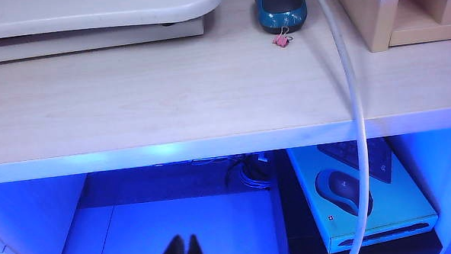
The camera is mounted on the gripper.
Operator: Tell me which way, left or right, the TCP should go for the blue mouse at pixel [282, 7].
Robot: Right.
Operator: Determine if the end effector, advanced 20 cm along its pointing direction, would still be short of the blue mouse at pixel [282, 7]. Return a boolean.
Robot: True
